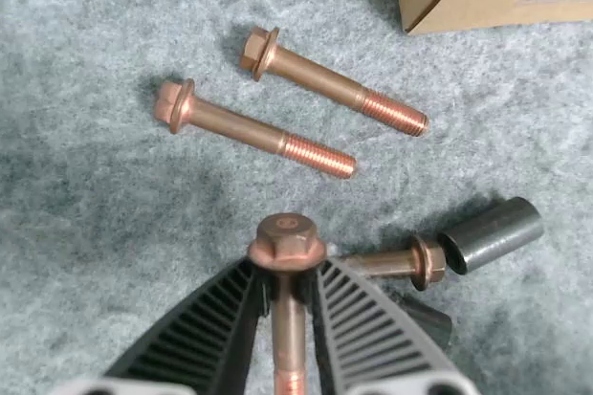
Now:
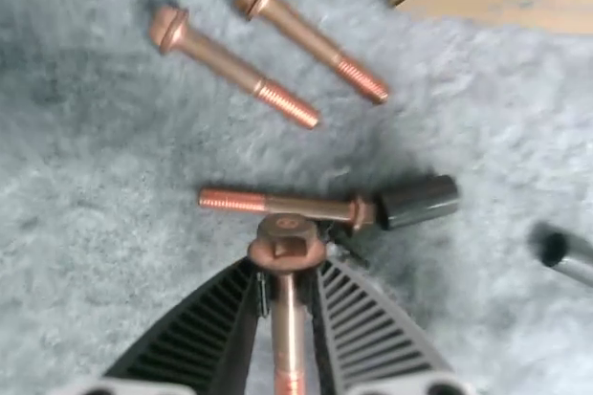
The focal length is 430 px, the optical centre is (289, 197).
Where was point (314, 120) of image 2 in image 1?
[349, 167]
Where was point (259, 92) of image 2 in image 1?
[284, 149]
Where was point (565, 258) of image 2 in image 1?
out of view
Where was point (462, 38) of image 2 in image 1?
[491, 47]
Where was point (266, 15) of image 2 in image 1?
[275, 70]
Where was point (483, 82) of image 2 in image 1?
[527, 88]
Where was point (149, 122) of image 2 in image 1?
[172, 206]
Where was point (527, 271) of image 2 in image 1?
out of view
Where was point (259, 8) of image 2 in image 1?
[266, 63]
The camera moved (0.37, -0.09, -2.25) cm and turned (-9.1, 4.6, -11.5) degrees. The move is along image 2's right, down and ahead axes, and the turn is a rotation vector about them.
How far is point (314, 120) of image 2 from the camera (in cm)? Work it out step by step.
Match in image 1: (349, 167)
Lens distortion: small
Without the rotation = (349, 167) rotated by (9.1, -4.6, 11.5) degrees = (327, 107)
Parallax in x = 327 - 314 = 13 px
Pixels from centre = 327 - 289 = 38 px
Depth = (focal length * move right - pixels from centre * move ahead) / parallax = (430 * 0.37 - 38 * (-2.25)) / 13 = (159.1 - (-85.5)) / 13 = 244.6 / 13 = 18.8 cm
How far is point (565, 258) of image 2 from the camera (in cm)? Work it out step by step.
Match in image 1: out of view, so can't triangulate
Estimated depth ~ 20.3 cm
